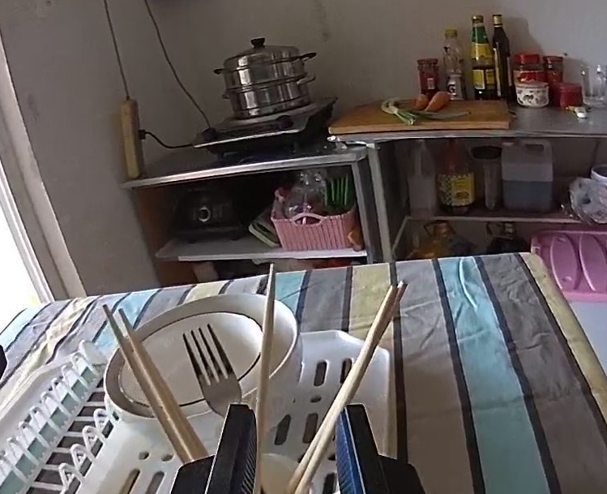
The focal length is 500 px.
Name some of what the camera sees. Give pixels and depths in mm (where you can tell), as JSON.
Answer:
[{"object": "white dish rack", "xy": [36, 491], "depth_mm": 337}, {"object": "striped cloth", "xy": [489, 367], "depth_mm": 394}, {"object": "metal fork", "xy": [209, 361]}]

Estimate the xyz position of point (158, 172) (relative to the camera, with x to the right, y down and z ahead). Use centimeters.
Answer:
(-42.0, -22.2, 140.6)

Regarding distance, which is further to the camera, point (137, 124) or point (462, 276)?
point (137, 124)

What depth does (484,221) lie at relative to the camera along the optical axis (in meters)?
1.426

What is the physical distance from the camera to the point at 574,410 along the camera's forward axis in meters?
0.324

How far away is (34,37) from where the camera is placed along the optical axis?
1097 millimetres

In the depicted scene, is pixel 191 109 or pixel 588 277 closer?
pixel 588 277

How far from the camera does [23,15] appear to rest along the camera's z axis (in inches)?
41.58

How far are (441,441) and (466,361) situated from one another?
3.72 inches

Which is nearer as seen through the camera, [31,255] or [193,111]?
[31,255]

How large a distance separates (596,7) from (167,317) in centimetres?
147.3

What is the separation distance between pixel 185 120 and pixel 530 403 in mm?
1577

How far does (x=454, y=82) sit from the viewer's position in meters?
1.404

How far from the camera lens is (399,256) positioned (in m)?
1.405

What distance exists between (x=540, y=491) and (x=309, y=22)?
153.8cm

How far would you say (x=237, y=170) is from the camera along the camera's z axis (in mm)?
1278

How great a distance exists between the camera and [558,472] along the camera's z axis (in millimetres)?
280

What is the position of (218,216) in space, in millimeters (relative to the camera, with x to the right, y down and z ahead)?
(-259, -96, 1511)
